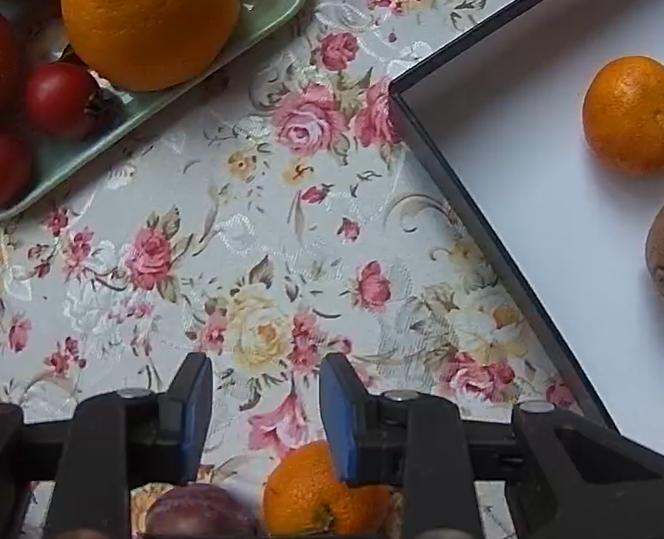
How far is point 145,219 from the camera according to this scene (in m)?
0.24

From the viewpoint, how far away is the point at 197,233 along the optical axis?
0.24 m

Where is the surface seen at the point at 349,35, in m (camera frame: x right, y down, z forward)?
(0.008, -0.095, 0.241)

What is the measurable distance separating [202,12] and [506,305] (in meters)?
0.15

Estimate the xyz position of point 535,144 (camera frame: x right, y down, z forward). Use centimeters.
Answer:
(7.9, -4.7, 22.8)

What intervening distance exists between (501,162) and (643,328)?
0.282 feet

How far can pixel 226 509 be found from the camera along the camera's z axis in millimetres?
209

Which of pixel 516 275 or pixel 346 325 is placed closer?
pixel 516 275

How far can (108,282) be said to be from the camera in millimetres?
242

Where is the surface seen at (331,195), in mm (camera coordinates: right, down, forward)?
(0, -28, 236)

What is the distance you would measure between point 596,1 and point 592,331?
13.4cm

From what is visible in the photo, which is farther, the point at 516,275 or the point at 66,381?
the point at 66,381

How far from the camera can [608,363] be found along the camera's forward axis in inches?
8.67

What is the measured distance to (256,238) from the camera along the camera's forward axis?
9.36 inches

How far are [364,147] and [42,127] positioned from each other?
0.13 meters

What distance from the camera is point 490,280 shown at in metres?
0.23

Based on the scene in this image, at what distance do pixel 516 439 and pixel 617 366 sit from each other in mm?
153

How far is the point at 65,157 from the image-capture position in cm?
24.7

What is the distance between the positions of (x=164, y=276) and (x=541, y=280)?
145 millimetres

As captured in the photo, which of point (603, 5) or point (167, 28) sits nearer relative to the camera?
point (167, 28)

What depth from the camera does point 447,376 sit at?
22.7 cm
